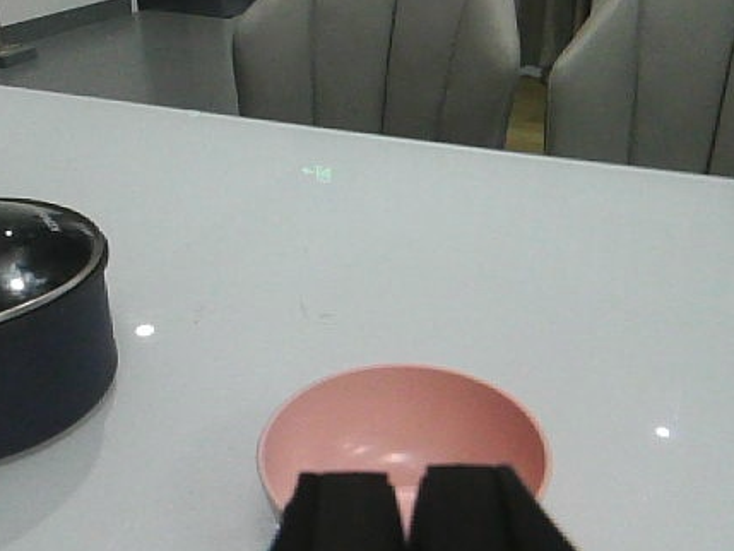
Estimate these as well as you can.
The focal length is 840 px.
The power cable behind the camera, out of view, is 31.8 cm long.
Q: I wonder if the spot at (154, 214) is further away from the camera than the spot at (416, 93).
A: no
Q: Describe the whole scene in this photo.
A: A pink bowl sits on a glossy white tabletop, with the dark gripper fingers in front of it at the bottom of the view. A dark pot with a shiny lid is partly visible on the left. Behind the table are two grey padded chairs with vertical seams.
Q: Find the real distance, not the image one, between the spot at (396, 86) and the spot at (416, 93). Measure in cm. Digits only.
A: 4.5
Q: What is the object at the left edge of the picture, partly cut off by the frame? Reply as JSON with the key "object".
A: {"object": "dark pot with a lid"}
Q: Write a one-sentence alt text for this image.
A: A gripper reaches toward a pink bowl on a white table, with a dark lidded pot to the left and grey chairs behind.
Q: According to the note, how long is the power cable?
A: 31.8 cm
